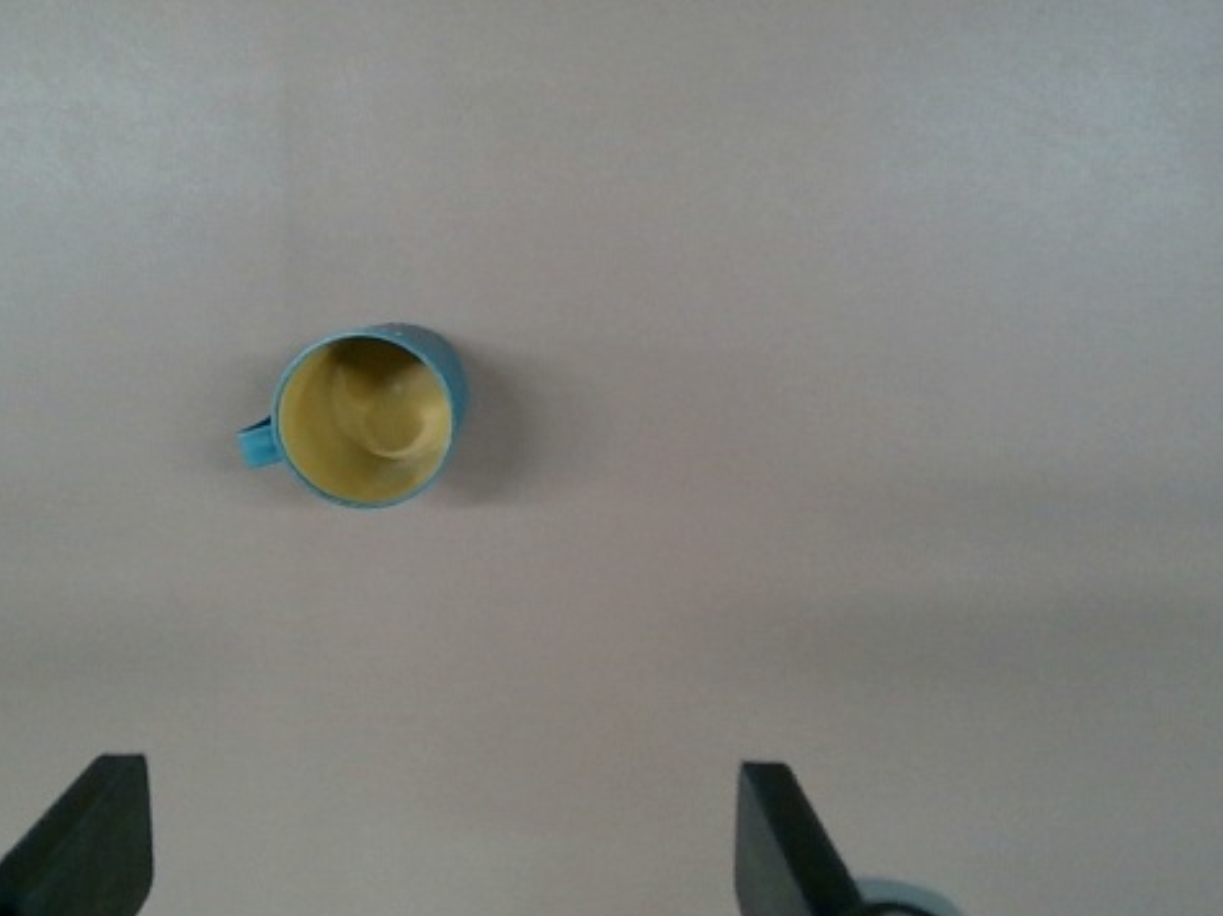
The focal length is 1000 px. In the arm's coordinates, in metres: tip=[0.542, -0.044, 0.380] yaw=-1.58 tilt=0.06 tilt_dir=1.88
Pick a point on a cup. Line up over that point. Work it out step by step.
Cup: pixel (372, 401)
Where the gripper would land: (533, 434)
Offset right in the image ≈ -0.087 m
Offset up in the image ≈ 0.019 m
Image right, in the arm's axes = (cos(yaw), sin(yaw)) = (cos(-1.58), sin(-1.58)) = (-0.009, -1.000)
Image up, in the arm's axes = (-sin(yaw), cos(yaw)) = (1.000, -0.009)
Move = offset right · image right + offset up · image up = -0.087 · (-0.009, -1.000) + 0.019 · (1.000, -0.009) = (0.020, 0.087) m
Goal = tip + move = (0.542, -0.044) + (0.020, 0.087) = (0.562, 0.043) m
Length of the move = √(0.020² + 0.087²) = 0.089 m
Lined up before moving (within 0.02 m)? 0.089 ≥ 0.02, so no
